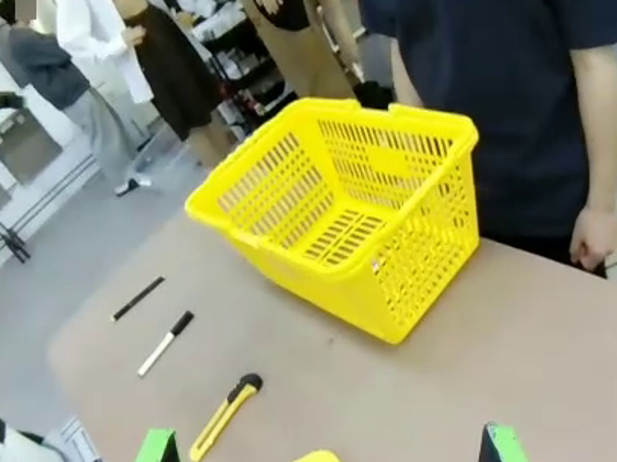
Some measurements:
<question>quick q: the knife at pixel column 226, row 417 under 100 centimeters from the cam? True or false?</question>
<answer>true</answer>
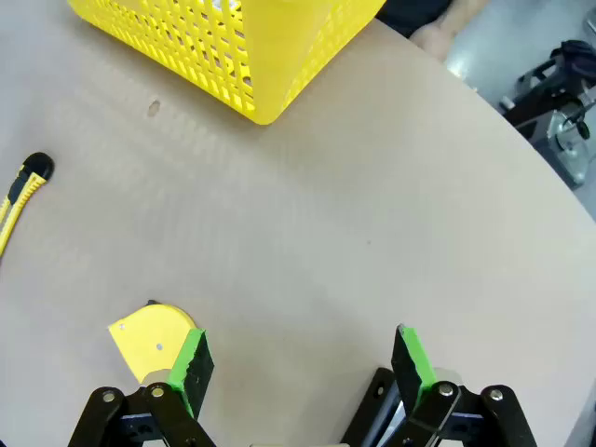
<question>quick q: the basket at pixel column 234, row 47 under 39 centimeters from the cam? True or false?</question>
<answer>true</answer>
